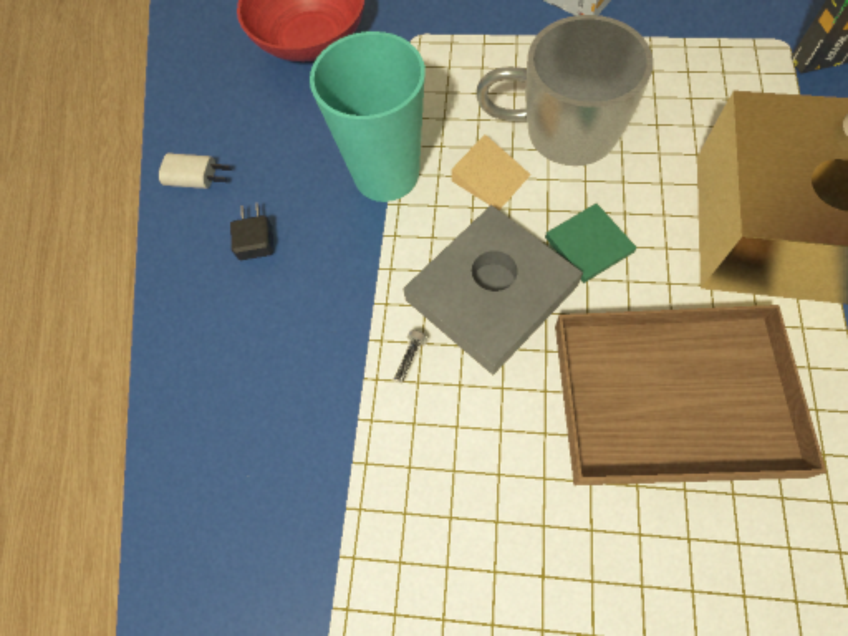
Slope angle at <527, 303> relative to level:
0 deg
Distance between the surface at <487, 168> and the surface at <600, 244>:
4.5 inches
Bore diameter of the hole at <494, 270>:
1.4 inches
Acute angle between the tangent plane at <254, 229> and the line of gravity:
90 deg
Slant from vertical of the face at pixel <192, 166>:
89 deg
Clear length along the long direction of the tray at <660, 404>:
5.9 inches
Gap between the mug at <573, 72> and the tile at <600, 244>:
1.6 inches
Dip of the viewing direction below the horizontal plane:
66 deg
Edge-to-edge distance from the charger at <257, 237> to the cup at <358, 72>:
3.0 inches
